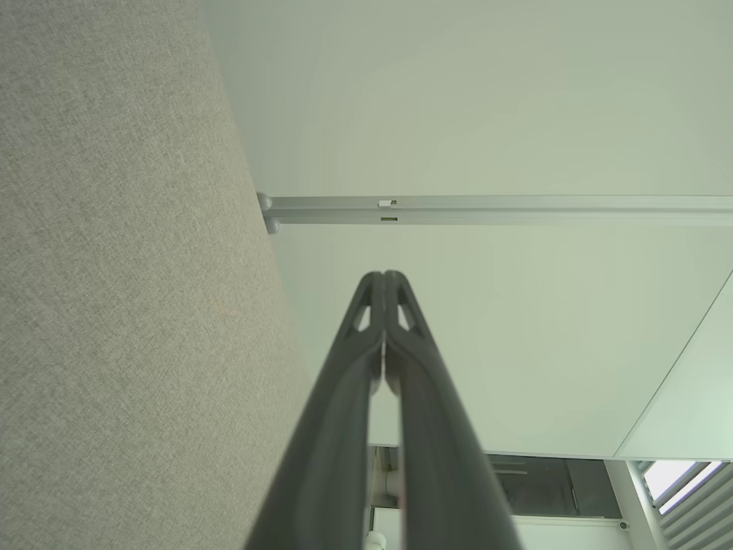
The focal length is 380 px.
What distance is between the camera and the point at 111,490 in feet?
0.707

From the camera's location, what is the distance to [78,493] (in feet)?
0.633

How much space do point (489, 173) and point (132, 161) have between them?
499 millimetres

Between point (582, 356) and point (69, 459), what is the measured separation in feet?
2.797

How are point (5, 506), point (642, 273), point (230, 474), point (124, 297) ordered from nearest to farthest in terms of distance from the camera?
point (5, 506), point (124, 297), point (230, 474), point (642, 273)

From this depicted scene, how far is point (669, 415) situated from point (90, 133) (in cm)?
116.8

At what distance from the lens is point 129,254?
0.740ft

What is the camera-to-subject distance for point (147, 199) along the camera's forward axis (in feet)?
0.790

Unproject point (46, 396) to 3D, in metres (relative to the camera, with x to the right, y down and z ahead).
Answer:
(-0.152, 0.058, 0.175)

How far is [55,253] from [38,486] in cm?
11.0

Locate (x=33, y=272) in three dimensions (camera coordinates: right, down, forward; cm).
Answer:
(-15.2, -0.1, 16.7)

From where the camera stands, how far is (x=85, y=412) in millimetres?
197

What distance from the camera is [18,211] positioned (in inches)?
6.27

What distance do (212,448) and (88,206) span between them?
224mm

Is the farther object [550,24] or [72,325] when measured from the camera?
[550,24]

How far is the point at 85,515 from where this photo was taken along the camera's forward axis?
0.647 ft

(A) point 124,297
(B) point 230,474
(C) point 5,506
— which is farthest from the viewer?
(B) point 230,474

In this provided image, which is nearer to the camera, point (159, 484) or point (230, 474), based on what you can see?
point (159, 484)

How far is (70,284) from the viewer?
0.186 metres

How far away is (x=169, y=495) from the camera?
265 millimetres

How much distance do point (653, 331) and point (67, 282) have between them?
906mm

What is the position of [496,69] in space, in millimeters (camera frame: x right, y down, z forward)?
(170, -268, 471)

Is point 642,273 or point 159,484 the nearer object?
point 159,484
